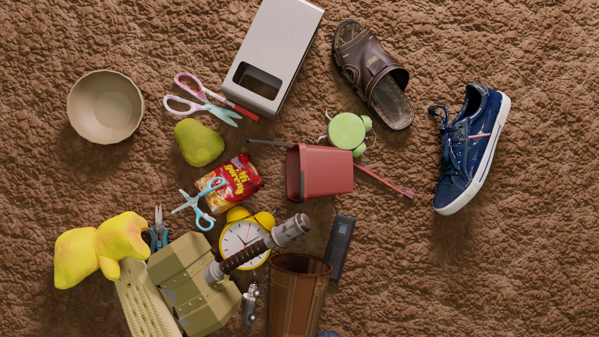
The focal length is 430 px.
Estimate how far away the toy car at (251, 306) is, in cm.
91.7
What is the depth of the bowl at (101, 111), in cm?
89.4
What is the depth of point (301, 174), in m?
0.81
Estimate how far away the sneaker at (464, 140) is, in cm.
91.2
